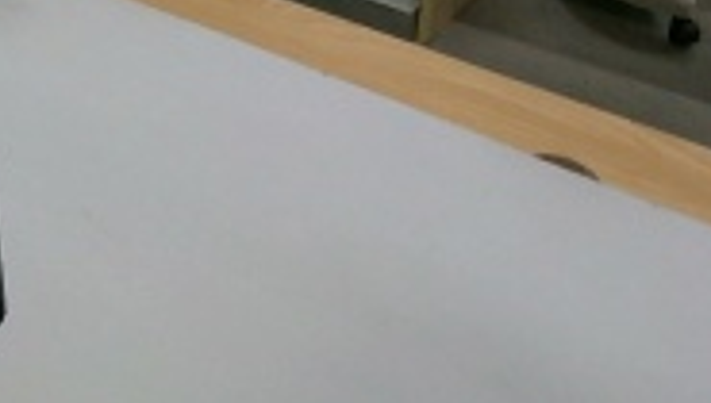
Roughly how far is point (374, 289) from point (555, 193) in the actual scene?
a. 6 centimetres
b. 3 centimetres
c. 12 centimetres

c

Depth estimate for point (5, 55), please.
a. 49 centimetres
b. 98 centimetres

a

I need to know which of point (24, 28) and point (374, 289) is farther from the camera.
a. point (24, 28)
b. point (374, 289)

a

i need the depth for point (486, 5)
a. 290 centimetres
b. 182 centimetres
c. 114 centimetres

b

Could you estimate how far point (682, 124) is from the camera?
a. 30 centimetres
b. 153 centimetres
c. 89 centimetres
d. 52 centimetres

b

